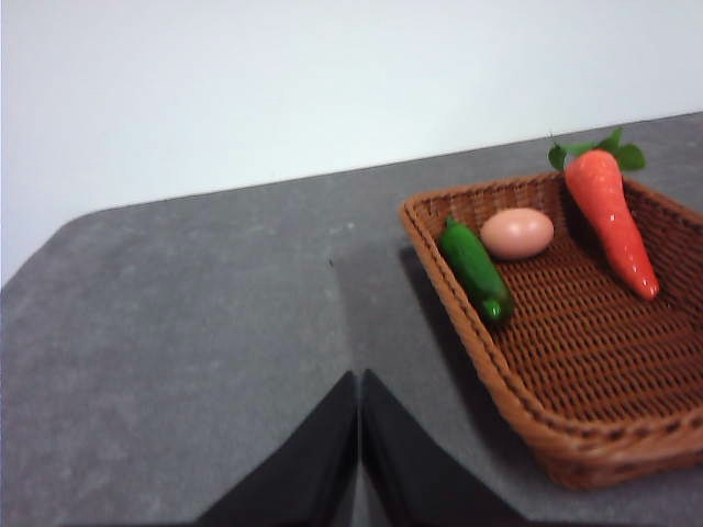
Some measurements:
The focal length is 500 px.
The estimated depth of the point at x=500, y=164 from the camera is 0.69 m.
The depth of the point at x=545, y=347 is 0.33 m.
From the camera's viewpoint, the closer of the point at x=649, y=268 and the point at x=377, y=145 is the point at x=649, y=268.
